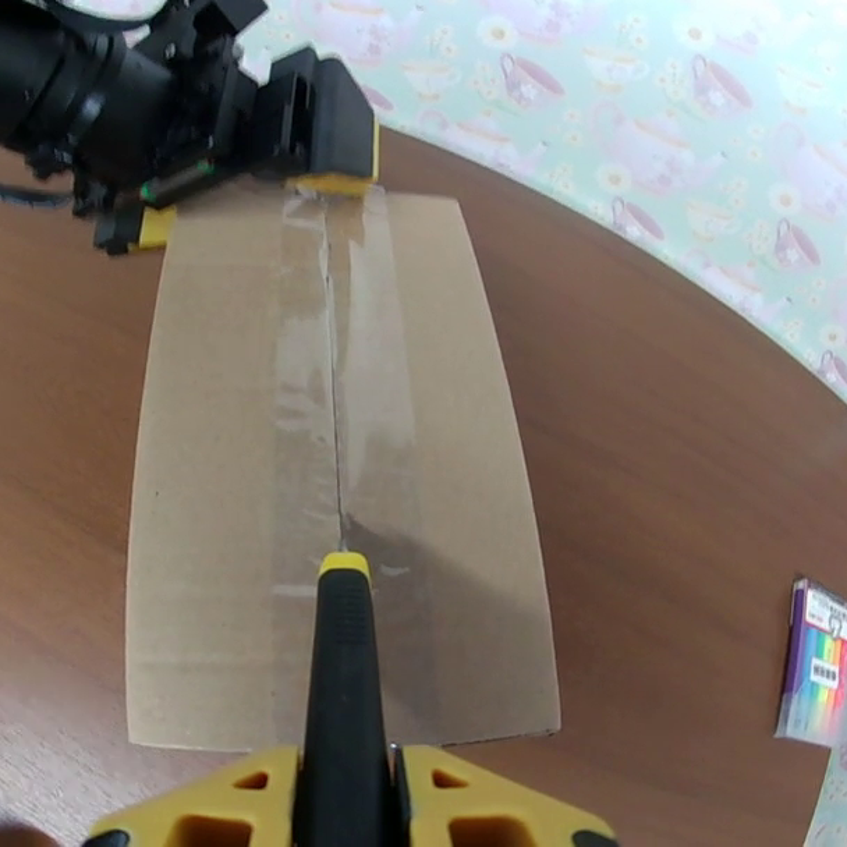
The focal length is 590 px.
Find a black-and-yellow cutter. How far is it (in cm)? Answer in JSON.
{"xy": [337, 791], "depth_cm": 7.2}
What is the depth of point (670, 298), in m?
0.491
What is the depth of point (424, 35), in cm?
45.0
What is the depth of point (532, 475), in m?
0.390
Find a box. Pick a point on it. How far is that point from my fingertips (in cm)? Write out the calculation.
Where the fingertips would meet: at (372, 759), depth ≈ 9.0 cm
Box: at (326, 394), depth ≈ 18.9 cm
Forward = object depth − fingertip depth = 18.9 − 9.0 = 9.9 cm
Right of the fingertips ≈ -1.3 cm
Down from the fingertips ≈ -7.2 cm
Total distance = √(forward² + right² + down²) = √(9.9² + (-1.3)² + (-7.2)²) = 12.3 cm
